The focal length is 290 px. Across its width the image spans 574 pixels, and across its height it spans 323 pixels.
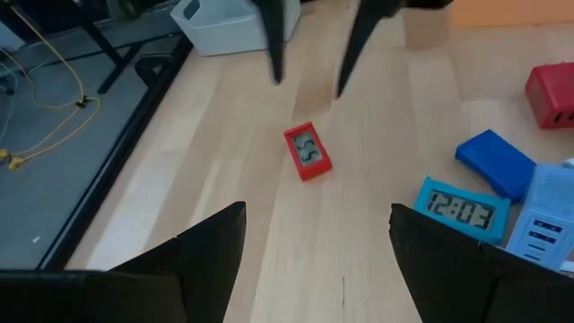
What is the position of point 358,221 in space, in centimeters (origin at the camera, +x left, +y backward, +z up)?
(-6.1, -26.0, -5.1)

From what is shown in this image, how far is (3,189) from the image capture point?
6.723ft

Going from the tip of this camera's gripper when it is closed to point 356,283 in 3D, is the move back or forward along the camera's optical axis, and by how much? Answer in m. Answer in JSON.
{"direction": "forward", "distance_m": 0.120}

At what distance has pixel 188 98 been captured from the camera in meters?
0.46

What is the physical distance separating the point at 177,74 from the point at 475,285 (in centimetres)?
55.1

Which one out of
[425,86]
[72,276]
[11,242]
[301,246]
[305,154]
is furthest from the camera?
[11,242]

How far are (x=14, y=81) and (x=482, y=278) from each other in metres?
4.70

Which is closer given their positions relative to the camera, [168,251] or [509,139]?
[168,251]

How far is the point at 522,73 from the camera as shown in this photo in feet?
0.99

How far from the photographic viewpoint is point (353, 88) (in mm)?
365

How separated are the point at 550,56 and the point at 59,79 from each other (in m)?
3.86

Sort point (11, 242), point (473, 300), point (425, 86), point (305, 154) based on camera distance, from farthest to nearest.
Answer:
point (11, 242) > point (425, 86) > point (305, 154) > point (473, 300)

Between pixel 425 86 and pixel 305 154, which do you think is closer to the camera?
pixel 305 154

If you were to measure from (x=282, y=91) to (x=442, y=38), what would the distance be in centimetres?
21.9

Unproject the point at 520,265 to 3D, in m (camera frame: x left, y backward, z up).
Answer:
(-0.050, -0.062, -0.022)

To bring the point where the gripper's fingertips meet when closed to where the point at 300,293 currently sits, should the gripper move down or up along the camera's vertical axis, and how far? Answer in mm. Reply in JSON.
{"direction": "down", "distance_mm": 87}

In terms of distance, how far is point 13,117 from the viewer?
9.030 ft

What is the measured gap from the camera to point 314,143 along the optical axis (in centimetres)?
31.3

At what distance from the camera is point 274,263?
0.26 m

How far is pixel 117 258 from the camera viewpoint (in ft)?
1.03

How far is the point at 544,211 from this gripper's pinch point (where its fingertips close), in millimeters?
150

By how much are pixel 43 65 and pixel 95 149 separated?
2330 mm

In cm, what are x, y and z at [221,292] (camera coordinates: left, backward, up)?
(1.9, -8.0, -3.5)

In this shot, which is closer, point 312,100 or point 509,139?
point 509,139

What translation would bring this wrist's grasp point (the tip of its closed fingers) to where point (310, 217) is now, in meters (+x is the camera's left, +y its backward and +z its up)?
(-0.010, -0.166, -0.031)

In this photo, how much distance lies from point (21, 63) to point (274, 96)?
479.8 cm

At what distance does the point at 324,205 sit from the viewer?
0.915ft
